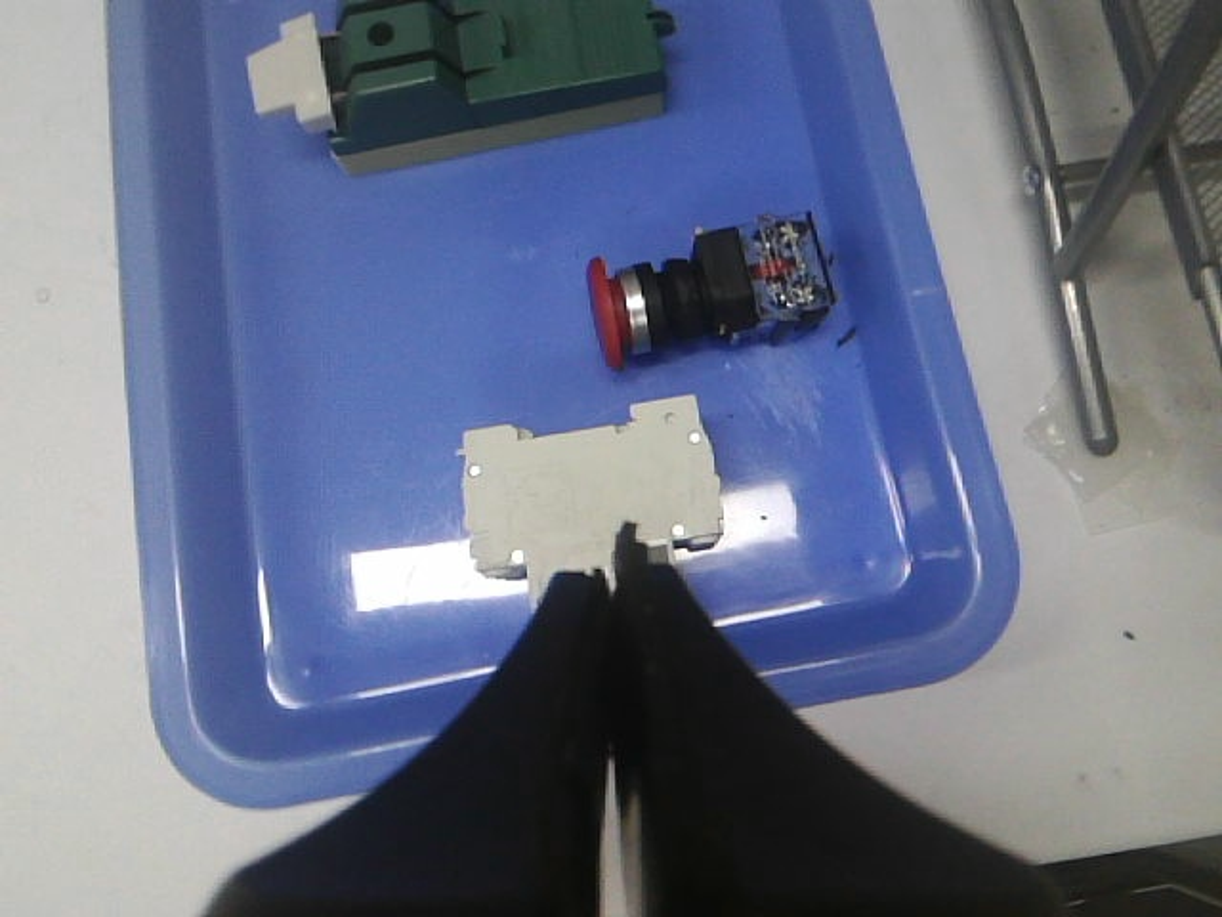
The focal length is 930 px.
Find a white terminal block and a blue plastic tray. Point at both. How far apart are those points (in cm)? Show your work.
White terminal block: at (548, 501), depth ~ 27.8 cm
Blue plastic tray: at (329, 323), depth ~ 33.3 cm
Gap across the image ~ 10.0 cm
Depth gap = 33.3 - 27.8 = 5.5 cm
Distance = sqrt(gap across the image**2 + depth gap**2) = sqrt(10.0**2 + 5.5**2) = 11.4 cm
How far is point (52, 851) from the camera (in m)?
0.307
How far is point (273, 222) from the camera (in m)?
0.343
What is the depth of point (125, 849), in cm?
30.5
